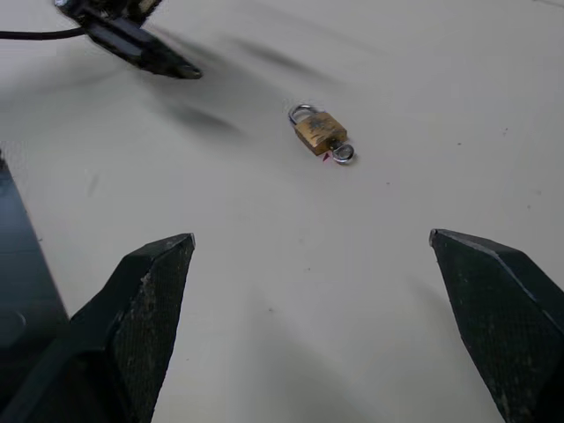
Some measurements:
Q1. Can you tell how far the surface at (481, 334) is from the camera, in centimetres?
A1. Looks like 7.7 cm.

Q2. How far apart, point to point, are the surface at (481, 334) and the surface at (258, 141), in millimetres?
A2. Just about 175 mm.

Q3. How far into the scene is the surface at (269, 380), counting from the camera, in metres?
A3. It's about 0.126 m away.

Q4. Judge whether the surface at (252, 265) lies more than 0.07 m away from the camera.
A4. yes

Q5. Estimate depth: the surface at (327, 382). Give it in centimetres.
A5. 12.1 cm or so.

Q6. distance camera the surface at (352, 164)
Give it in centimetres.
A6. I'd say 20.5 cm.

